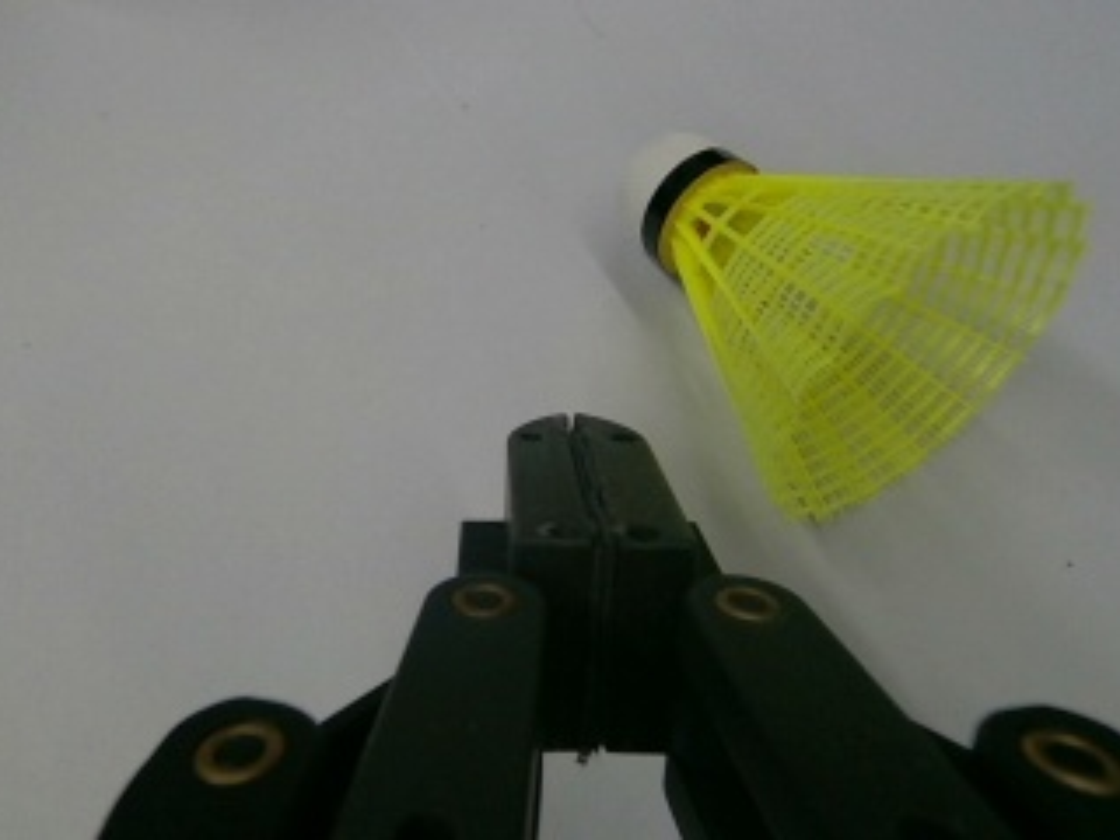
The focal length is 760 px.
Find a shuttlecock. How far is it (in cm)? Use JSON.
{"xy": [848, 316], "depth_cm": 10.9}
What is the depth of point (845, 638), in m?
0.137
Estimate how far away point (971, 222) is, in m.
0.107
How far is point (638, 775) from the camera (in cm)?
13.3
